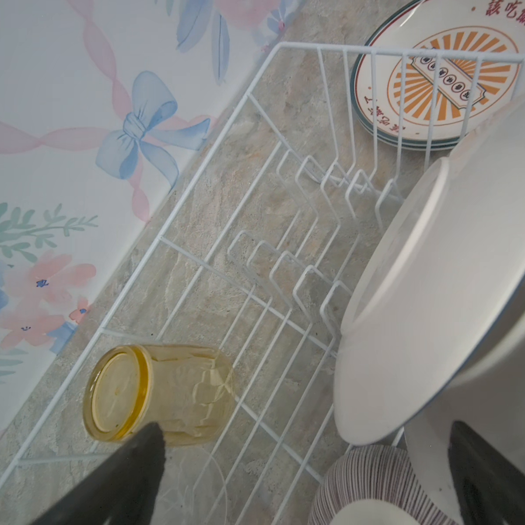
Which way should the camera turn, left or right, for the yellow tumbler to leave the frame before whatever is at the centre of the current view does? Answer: Right
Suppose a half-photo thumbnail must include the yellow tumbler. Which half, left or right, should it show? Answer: Left
